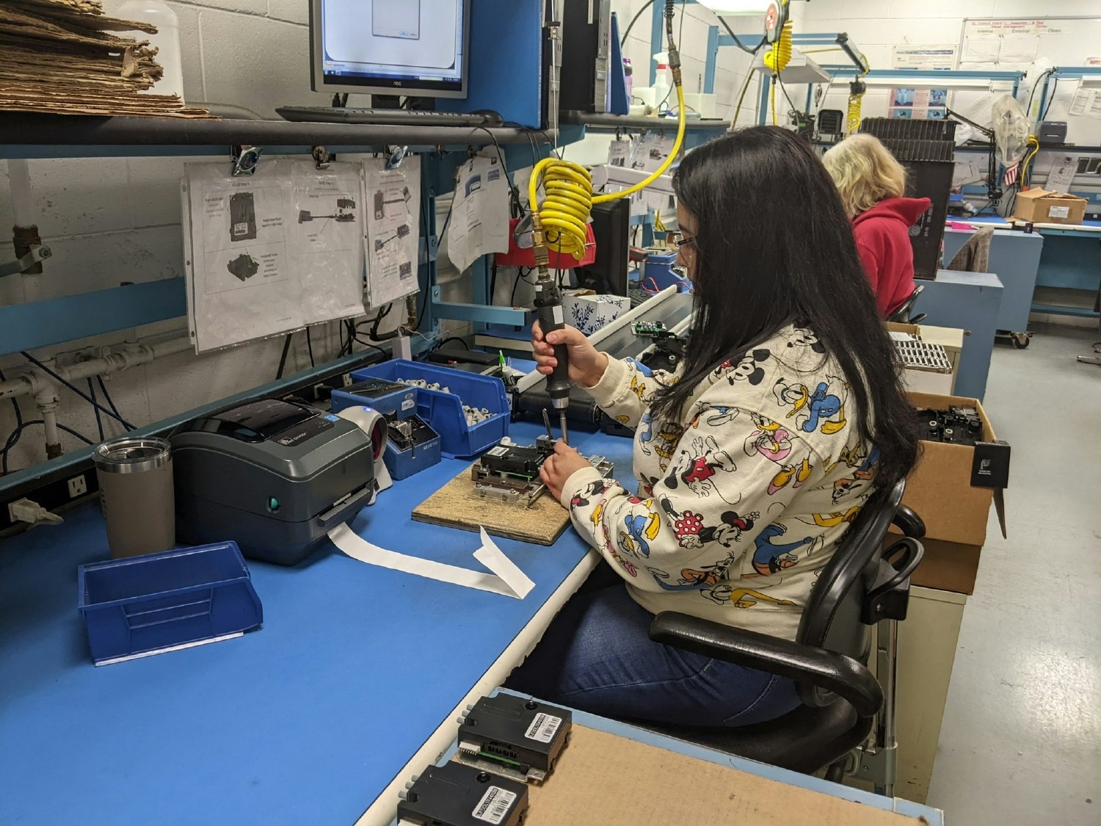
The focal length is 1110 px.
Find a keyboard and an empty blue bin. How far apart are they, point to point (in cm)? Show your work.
Keyboard: pixel (387, 117), depth: about 177.8 cm
Empty blue bin: pixel (165, 601), depth: about 133.8 cm
Gap in the image plane: about 73.1 cm
Depth gap = 177.8 - 133.8 = 44.0 cm
Distance = sqrt(gap in the image plane^2 + depth gap^2) = sqrt(73.1^2 + 44.0^2) = 85.3 cm
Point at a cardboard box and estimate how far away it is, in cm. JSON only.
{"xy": [949, 502], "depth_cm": 202.5}
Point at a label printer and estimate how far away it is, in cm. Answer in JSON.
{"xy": [274, 476], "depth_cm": 147.5}
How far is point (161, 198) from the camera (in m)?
1.88
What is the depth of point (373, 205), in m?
2.01
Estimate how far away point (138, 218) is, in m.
1.84
